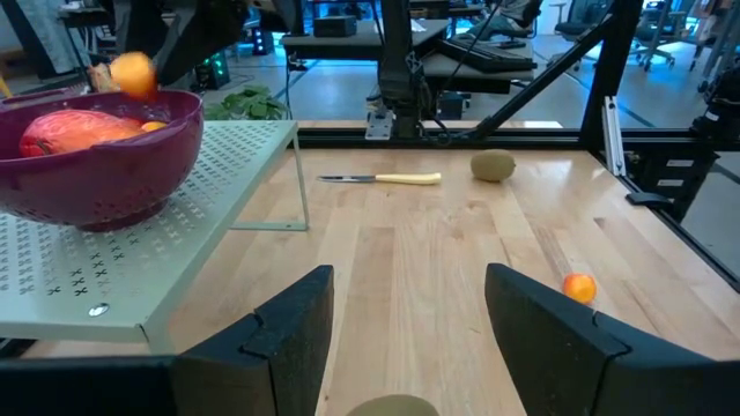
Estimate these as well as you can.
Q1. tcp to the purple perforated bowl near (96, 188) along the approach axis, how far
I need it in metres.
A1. ~0.11 m

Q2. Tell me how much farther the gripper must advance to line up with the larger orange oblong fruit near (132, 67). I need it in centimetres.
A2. ~19 cm

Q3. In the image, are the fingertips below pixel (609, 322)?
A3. nope

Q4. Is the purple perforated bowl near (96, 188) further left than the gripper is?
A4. yep

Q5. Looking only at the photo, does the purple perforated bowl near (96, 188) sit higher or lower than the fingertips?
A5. higher

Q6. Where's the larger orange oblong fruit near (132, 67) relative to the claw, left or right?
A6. left

